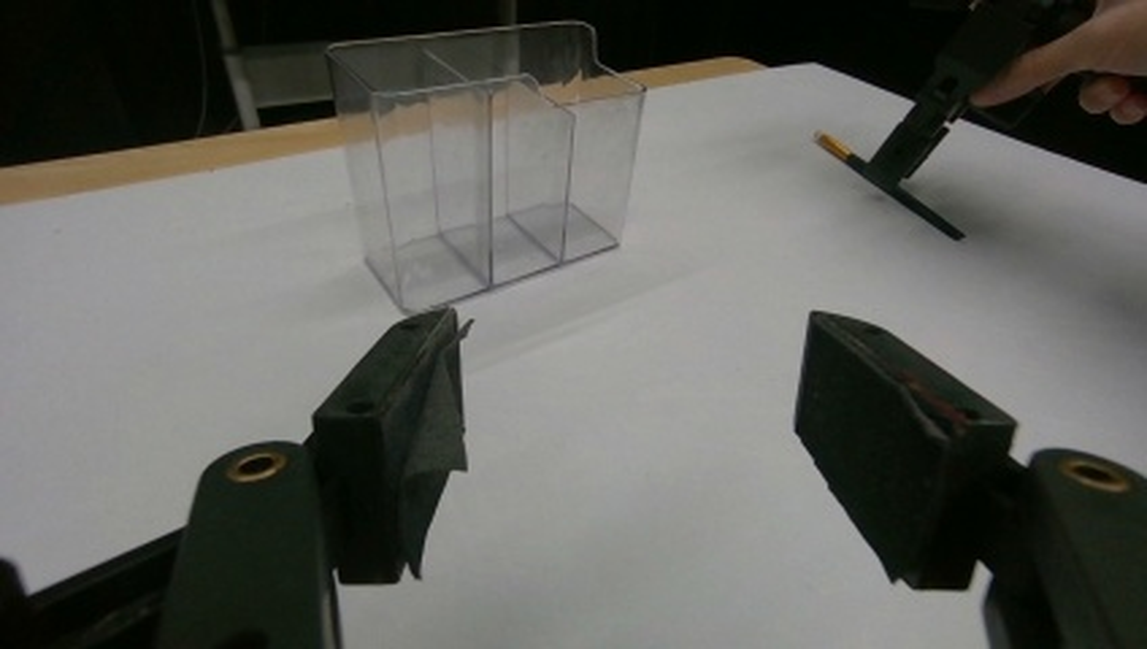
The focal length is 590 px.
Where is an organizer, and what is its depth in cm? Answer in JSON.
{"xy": [490, 120], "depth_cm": 22.8}
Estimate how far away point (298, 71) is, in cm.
150.5
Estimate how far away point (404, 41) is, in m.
0.250
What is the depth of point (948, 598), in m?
0.186
